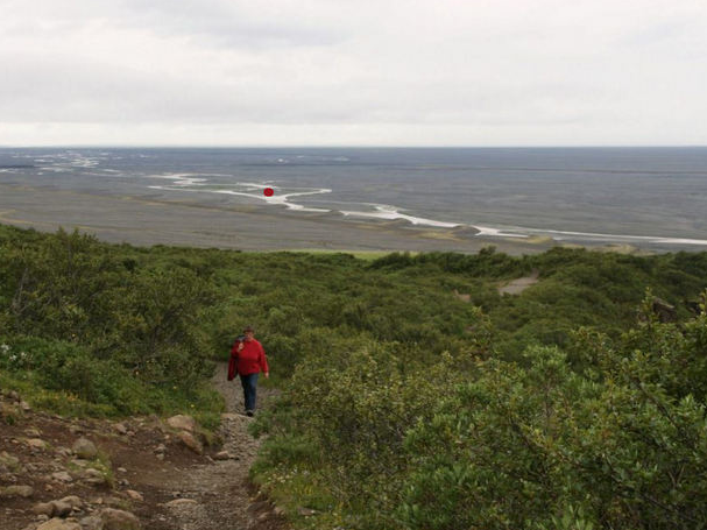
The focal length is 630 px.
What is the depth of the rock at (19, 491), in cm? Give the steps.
Edge pixels: (0, 491), (34, 491)
Actual size: about 36.1 cm
Apparent size = 34 - 0 = 34 px
Depth = focal length * actual size / apparent size = 630 * 36.1 / 34 = 668.9 cm
